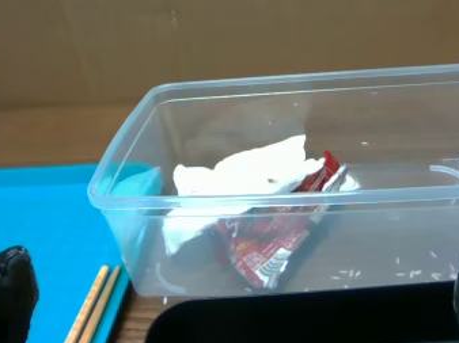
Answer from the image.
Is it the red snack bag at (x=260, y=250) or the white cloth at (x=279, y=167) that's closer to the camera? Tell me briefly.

The red snack bag is closest.

